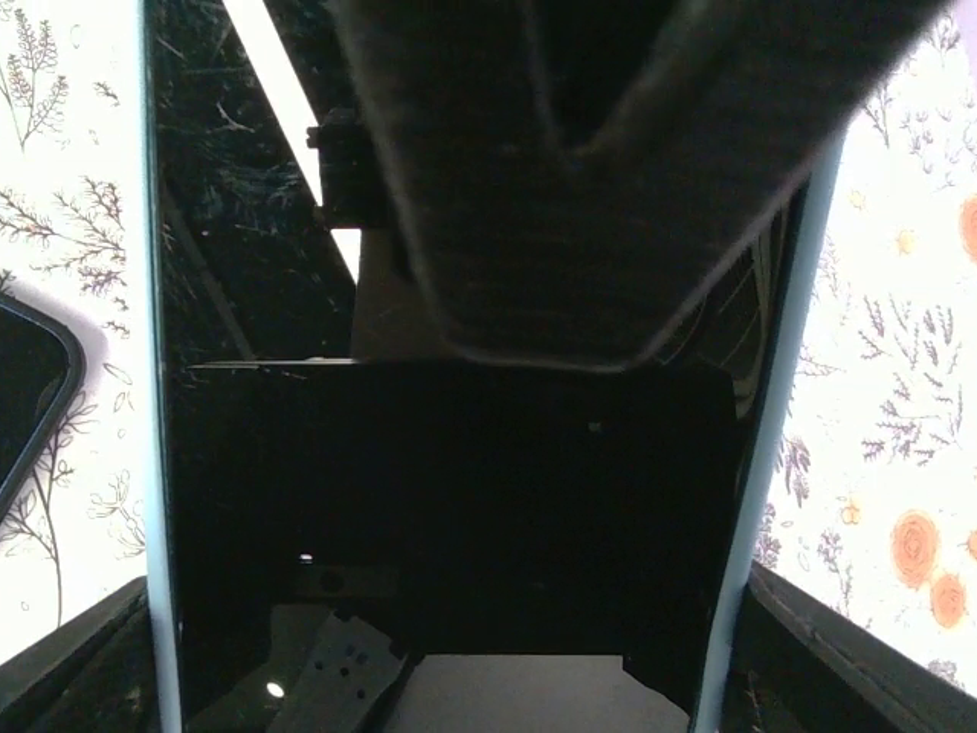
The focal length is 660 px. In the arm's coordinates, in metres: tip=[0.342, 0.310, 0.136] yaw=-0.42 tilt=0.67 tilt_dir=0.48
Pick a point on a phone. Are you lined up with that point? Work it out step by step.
Phone: pixel (451, 489)
Where the gripper would land if lowered straight down: (441, 605)
Offset right in the image ≈ -0.007 m
Offset up in the image ≈ 0.018 m
Image right, in the arm's axes = (cos(yaw), sin(yaw)) = (cos(-0.42), sin(-0.42)) = (0.913, -0.408)
Image up, in the arm's axes = (-sin(yaw), cos(yaw)) = (0.408, 0.913)
Move = offset right × image right + offset up × image up = -0.007 × (0.913, -0.408) + 0.018 × (0.408, 0.913) = (0.001, 0.019) m
New position = tip + move = (0.342, 0.310) + (0.001, 0.019) = (0.343, 0.329) m
Length of the move = √(0.001² + 0.019²) = 0.019 m
Lined up (within 0.02 m)? 0.019 < 0.02, so yes
